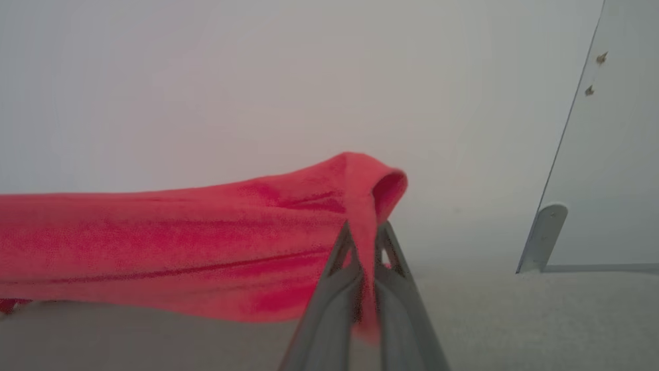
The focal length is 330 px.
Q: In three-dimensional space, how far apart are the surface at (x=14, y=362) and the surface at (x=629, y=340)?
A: 45.8 cm.
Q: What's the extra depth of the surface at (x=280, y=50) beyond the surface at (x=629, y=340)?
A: 14.3 cm.
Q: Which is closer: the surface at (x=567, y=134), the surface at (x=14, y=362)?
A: The surface at (x=14, y=362).
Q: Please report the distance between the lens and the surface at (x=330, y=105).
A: 35.1 cm.
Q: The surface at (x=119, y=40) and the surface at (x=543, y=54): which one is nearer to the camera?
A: The surface at (x=543, y=54).
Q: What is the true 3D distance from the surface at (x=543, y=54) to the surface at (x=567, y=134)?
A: 10.0 cm.
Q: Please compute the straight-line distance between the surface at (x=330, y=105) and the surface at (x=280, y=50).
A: 7.1 cm.
